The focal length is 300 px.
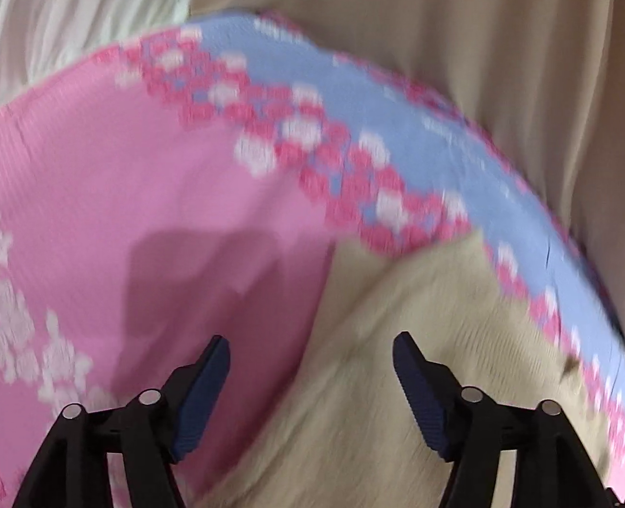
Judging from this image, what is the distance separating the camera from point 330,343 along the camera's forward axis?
0.554 feet

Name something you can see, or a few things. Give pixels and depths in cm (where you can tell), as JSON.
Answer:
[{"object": "small cream ribbed garment", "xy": [358, 395], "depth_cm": 15.8}, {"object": "white pleated fabric", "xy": [33, 25]}]

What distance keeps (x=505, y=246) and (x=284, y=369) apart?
0.287 meters

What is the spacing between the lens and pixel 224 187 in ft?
0.659

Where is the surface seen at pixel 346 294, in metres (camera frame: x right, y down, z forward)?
(0.022, 0.026, 0.191)

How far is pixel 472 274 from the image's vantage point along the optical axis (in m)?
0.234

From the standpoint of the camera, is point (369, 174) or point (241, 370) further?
point (369, 174)

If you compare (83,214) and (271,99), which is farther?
(271,99)

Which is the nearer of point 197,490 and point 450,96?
point 197,490

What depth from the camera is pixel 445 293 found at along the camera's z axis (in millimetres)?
214

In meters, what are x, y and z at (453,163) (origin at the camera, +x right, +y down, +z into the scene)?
(0.173, -0.111, 0.321)

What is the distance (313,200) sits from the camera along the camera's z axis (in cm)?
22.2

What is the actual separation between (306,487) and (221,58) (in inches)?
15.79

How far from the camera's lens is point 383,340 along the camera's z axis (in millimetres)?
179

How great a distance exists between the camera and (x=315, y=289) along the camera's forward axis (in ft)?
0.617

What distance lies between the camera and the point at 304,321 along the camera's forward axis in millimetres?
176

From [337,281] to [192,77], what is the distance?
25.5 cm
